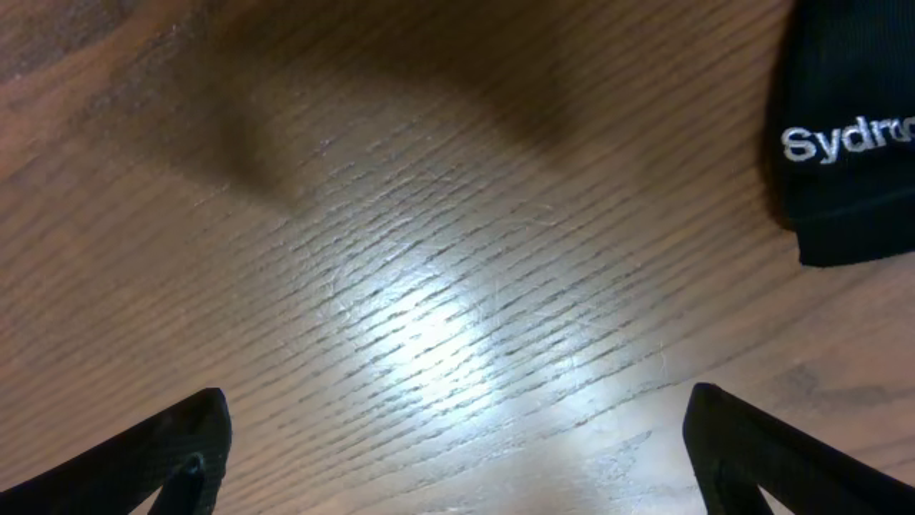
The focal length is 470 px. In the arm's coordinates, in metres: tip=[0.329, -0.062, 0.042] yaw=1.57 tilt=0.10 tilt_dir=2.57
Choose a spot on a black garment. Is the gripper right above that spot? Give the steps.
Black garment: at (839, 130)
Where the gripper would land: (445, 308)
Error right in the picture ≈ 0.102 m
Error up in the picture ≈ 0.056 m
Picture right, in the arm's axes = (cos(yaw), sin(yaw)) = (cos(1.57), sin(1.57)) = (0.001, 1.000)
Picture up, in the arm's axes = (-sin(yaw), cos(yaw)) = (-1.000, 0.001)
Move = error right × picture right + error up × picture up = 0.102 × (0.001, 1.000) + 0.056 × (-1.000, 0.001) = (-0.056, 0.102) m
New position = tip + move = (0.329, -0.062) + (-0.056, 0.102) = (0.273, 0.040) m
Length of the move = √((-0.056)² + 0.102²) = 0.116 m
Lined up (within 0.02 m)? 0.116 ≥ 0.02, so no
